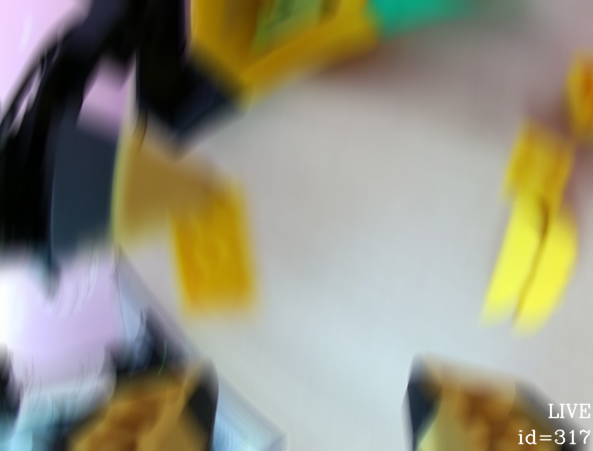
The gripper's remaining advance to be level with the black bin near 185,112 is 22.4 cm.
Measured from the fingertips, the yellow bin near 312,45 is 18.9 cm away.
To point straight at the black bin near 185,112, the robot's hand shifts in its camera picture up.
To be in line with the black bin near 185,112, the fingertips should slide 11.5 cm left.
